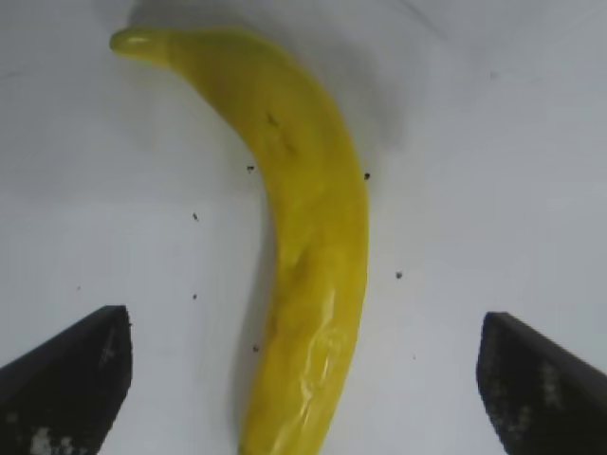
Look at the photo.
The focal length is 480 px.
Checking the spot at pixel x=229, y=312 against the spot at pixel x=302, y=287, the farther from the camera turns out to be the spot at pixel x=229, y=312.
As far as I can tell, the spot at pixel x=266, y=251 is 200 mm from the camera.
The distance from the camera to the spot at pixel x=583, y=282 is 213 mm.
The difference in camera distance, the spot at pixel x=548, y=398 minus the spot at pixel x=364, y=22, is -104 mm.
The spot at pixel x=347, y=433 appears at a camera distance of 209 mm.
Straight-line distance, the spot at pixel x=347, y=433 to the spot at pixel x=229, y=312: 73 mm.
